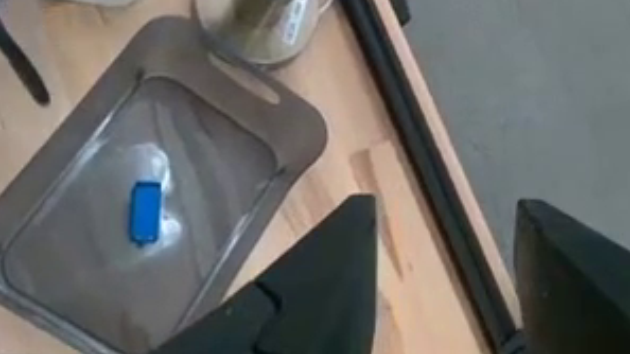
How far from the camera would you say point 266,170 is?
521mm

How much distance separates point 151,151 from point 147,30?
89mm

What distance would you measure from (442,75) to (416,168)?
3.797 ft

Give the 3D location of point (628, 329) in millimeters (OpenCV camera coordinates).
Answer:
(31, 15, 66)

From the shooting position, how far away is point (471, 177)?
5.343 feet

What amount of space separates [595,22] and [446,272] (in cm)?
158.6

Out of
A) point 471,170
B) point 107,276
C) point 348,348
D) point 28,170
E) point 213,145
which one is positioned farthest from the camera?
point 471,170

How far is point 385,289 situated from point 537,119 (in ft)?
4.351

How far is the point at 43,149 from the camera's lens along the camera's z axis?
0.423 metres

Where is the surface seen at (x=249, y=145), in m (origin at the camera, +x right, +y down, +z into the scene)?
(-0.047, -0.025, 0.521)

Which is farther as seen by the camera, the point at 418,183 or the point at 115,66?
the point at 418,183

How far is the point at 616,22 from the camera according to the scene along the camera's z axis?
190.9cm

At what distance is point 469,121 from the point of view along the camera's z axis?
1.663m

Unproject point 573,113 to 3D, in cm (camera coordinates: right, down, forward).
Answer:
(69.3, -16.9, 177.7)

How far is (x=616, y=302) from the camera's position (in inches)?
2.76

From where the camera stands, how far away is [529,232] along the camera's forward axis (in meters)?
0.095

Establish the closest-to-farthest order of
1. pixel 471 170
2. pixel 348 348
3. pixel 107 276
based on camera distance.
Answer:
pixel 348 348
pixel 107 276
pixel 471 170

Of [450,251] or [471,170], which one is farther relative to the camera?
[471,170]

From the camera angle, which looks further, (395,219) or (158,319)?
(395,219)

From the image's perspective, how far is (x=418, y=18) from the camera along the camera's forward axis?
169.2cm

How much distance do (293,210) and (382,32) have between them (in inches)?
6.57

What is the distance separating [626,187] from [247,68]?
1.564 meters

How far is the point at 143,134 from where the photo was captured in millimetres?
499
